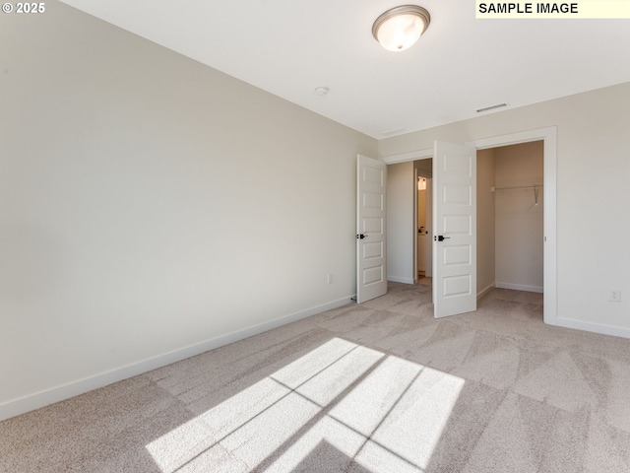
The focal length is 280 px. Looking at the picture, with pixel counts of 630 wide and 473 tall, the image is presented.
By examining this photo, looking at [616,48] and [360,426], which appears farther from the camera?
[616,48]

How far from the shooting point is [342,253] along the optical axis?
13.2 feet

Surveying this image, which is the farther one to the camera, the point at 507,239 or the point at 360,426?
the point at 507,239

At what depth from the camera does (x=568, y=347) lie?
8.65 ft

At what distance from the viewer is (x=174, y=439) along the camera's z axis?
1.52 m

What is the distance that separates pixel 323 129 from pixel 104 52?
2.35 m

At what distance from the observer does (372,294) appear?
14.4 ft

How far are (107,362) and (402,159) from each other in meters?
4.35

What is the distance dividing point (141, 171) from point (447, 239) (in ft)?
11.2

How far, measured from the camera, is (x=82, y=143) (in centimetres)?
192

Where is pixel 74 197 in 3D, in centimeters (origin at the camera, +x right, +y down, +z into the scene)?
(-162, -26, 189)

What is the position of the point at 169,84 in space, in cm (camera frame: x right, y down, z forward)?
(-120, -126, 233)

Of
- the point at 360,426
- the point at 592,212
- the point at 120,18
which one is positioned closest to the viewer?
the point at 360,426

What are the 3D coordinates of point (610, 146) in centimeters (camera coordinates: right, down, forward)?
(309, -94, 293)

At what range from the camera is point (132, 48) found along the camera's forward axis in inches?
83.8

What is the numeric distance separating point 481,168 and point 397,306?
2710mm

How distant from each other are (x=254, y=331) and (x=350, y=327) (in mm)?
1058

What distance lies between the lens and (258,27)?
6.79 feet

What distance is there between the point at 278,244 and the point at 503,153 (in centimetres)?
461

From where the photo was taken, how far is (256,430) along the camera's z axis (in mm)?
1581

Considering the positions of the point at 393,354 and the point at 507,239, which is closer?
the point at 393,354

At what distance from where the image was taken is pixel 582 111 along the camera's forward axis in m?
3.06

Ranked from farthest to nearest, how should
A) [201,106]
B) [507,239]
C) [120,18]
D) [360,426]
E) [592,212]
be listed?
[507,239]
[592,212]
[201,106]
[120,18]
[360,426]
